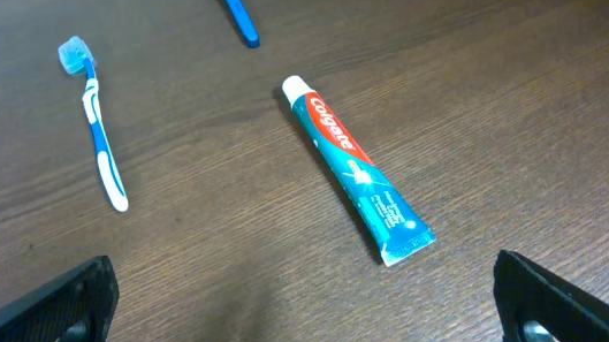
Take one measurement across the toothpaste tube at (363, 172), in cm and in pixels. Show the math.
Physical size ≈ 12.4 cm
Edge pixels: (313, 89), (411, 253)
Size in pixels = √((411 - 313)² + (253 - 89)²) = 191 px
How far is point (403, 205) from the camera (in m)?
0.218
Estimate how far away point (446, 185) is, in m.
0.235
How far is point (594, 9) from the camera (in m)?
0.334
